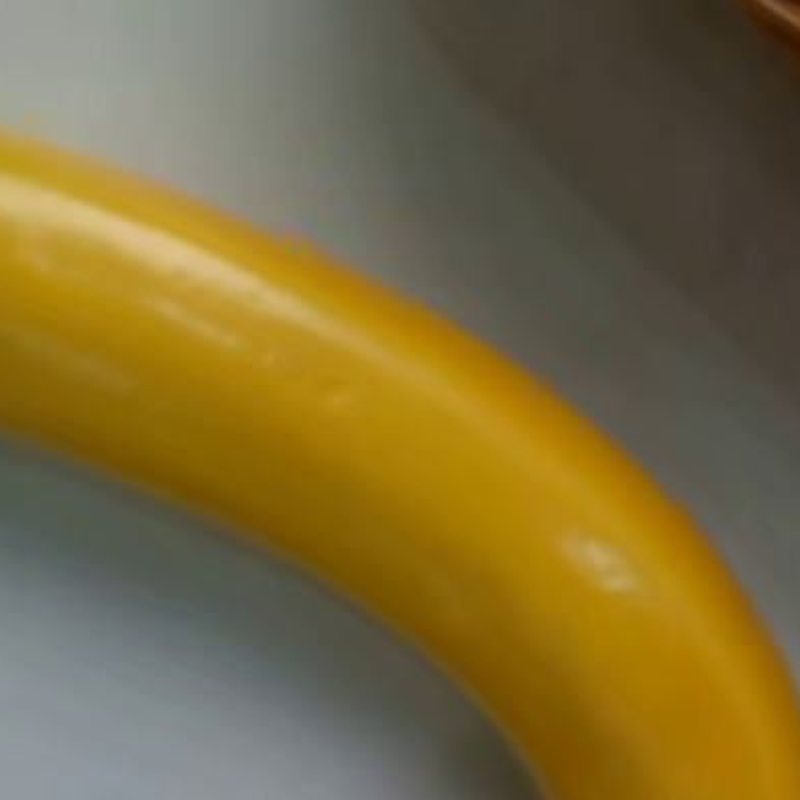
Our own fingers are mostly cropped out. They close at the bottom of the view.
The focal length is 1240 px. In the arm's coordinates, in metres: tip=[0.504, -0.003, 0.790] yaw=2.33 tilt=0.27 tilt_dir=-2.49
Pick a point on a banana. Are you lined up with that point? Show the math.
Banana: at (375, 461)
Going straight down, the gripper lands at: (413, 652)
Gap right in the picture ≈ -0.005 m
Gap up in the picture ≈ 0.028 m
Picture right, in the arm's axes = (cos(yaw), sin(yaw)) = (cos(2.33), sin(2.33)) = (-0.688, 0.725)
Picture up, in the arm's axes = (-sin(yaw), cos(yaw)) = (-0.725, -0.688)
Move = gap right × picture right + gap up × picture up = -0.005 × (-0.688, 0.725) + 0.028 × (-0.725, -0.688) = (-0.017, -0.023) m
Goal = tip + move = (0.504, -0.003) + (-0.017, -0.023) = (0.487, -0.026) m
Length of the move = √((-0.017)² + (-0.023)²) = 0.029 m
Lined up (within 0.02 m)? 0.029 ≥ 0.02, so no
